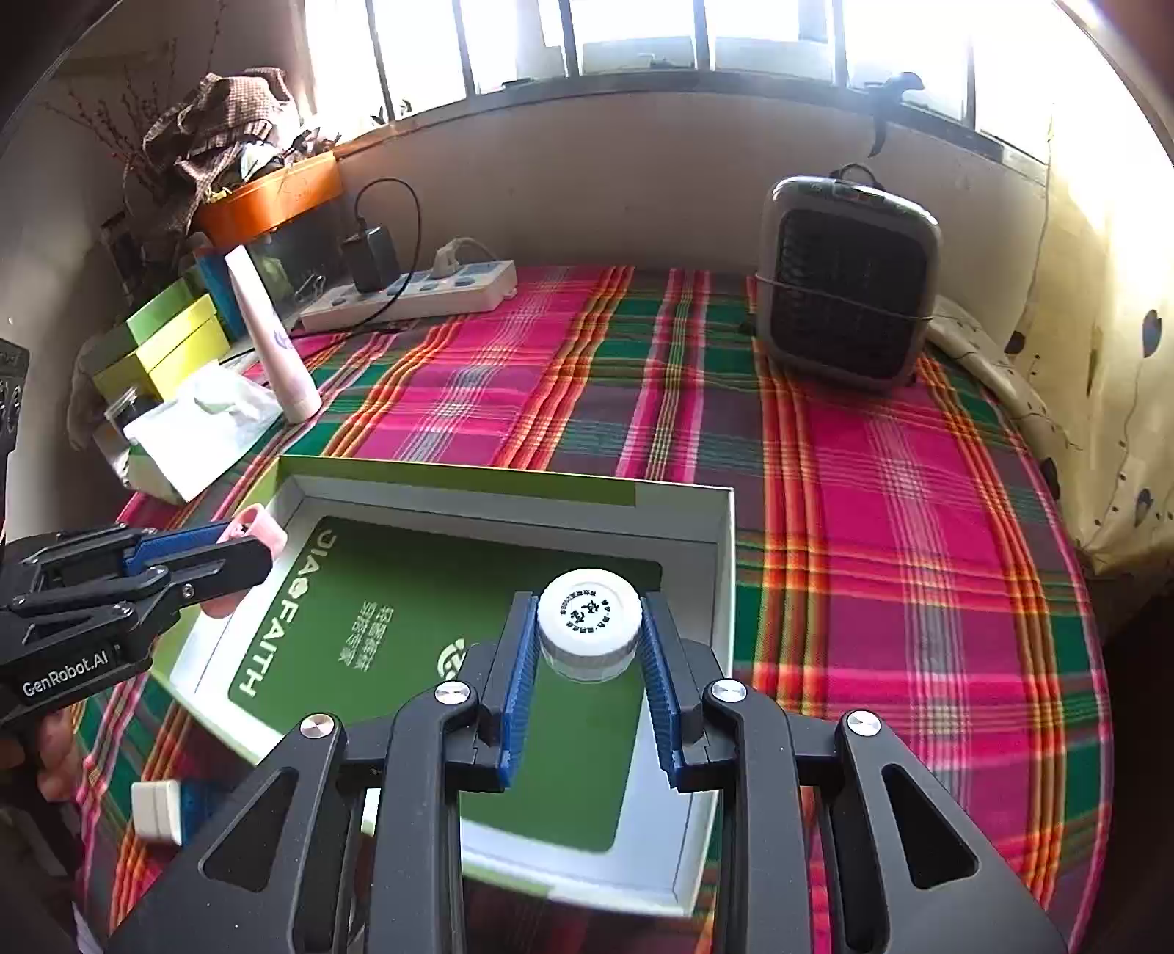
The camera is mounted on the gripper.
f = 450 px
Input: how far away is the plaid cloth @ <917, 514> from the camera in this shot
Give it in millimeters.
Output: The plaid cloth @ <917, 514> sits about 188 millimeters away.
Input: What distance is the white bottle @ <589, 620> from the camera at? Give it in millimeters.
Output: It's about 108 millimeters away.
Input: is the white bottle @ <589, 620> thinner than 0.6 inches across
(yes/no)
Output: no
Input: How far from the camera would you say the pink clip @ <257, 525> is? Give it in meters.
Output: 0.139 meters from the camera.
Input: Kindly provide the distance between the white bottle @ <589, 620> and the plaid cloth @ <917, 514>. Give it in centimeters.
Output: It comes to 19.1 centimeters.
